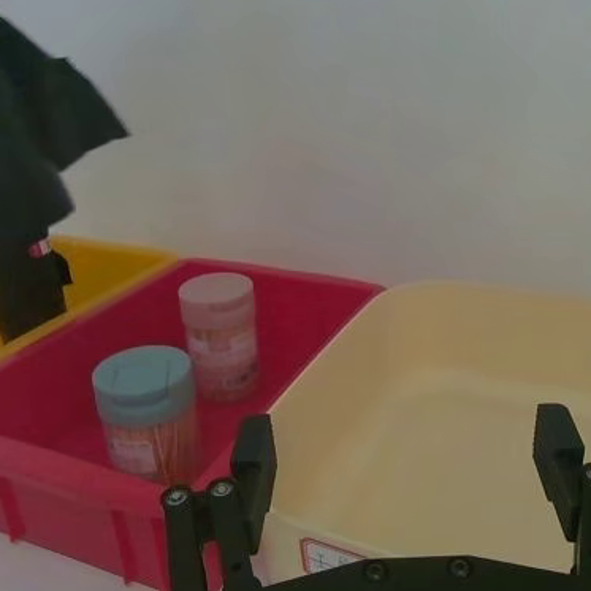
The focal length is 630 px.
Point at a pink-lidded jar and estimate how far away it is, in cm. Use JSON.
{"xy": [216, 303], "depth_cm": 39.6}
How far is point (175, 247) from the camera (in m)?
0.596
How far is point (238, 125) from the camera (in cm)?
52.7
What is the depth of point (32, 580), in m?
0.300
